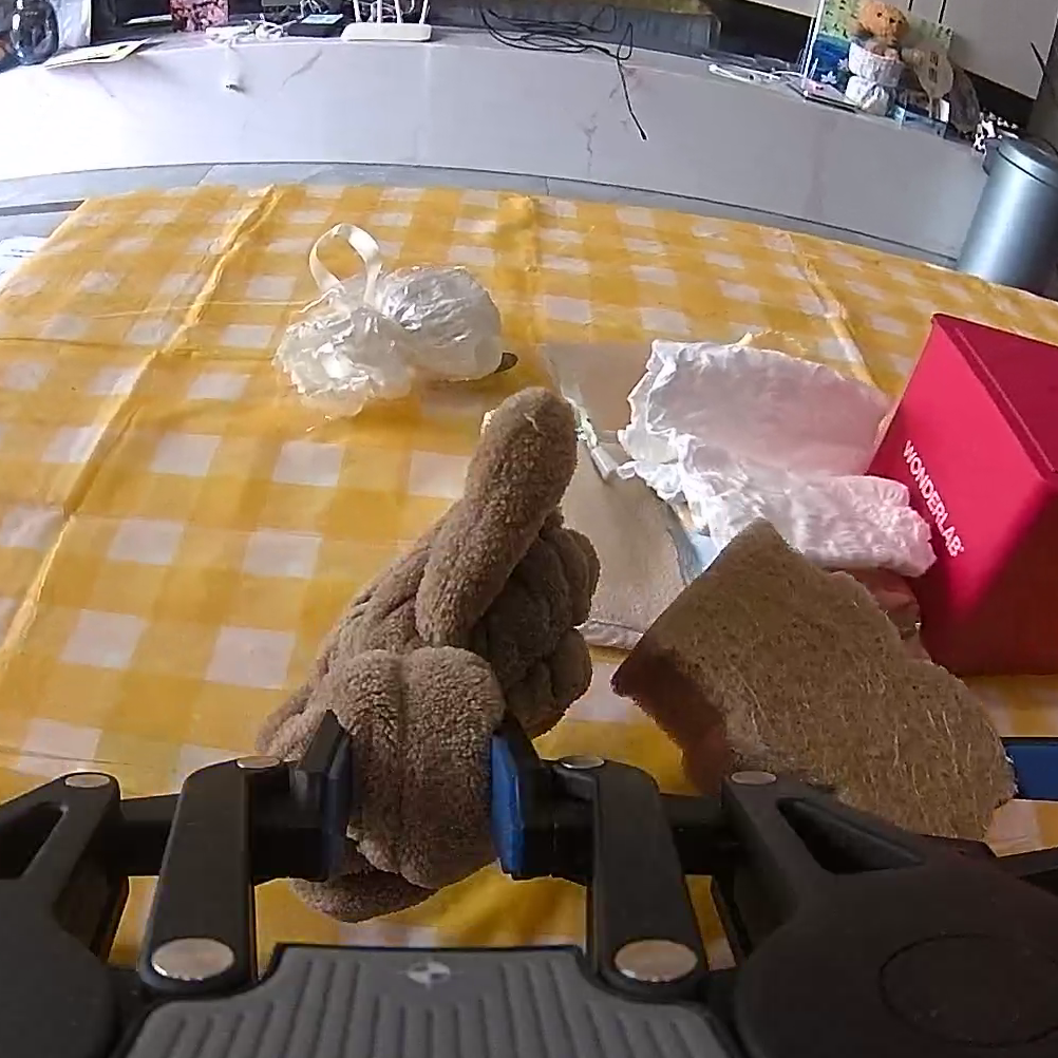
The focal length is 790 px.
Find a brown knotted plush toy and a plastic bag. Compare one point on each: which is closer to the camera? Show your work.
Brown knotted plush toy: at (461, 636), depth ≈ 15.8 cm
Plastic bag: at (373, 331), depth ≈ 38.0 cm
Comparison: 15.8 < 38.0
Closer: brown knotted plush toy
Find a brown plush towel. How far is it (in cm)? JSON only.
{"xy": [778, 664], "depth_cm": 19.0}
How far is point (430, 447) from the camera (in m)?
0.390
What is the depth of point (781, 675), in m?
0.189
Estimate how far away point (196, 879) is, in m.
0.074
